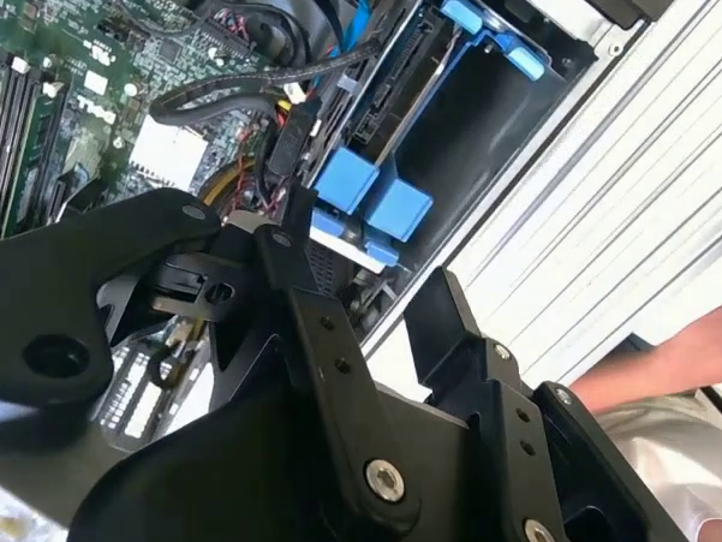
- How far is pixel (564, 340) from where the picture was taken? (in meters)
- 0.468 meters
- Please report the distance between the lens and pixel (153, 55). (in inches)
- 12.2 inches
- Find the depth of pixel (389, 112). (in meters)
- 0.206 meters
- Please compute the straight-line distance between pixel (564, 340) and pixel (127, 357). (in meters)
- 0.412 meters
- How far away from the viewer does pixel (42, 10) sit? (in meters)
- 0.296 meters
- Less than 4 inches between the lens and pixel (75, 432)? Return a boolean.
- true
